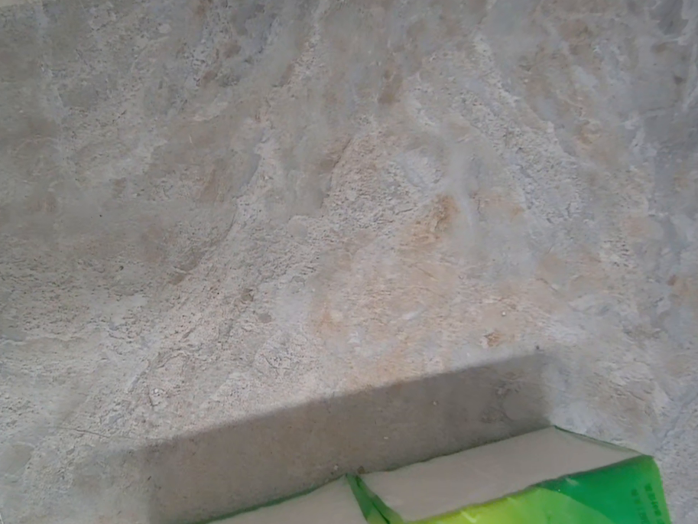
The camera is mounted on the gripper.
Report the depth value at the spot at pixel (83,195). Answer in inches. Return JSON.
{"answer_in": 8.7}

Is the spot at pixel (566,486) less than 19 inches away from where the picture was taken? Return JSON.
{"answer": true}

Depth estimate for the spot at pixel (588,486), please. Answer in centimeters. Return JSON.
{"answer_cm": 20.3}

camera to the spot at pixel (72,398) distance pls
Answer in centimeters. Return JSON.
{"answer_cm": 21.0}

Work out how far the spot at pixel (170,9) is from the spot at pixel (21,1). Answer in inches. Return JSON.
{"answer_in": 3.0}

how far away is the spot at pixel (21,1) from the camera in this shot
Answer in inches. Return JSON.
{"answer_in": 6.9}

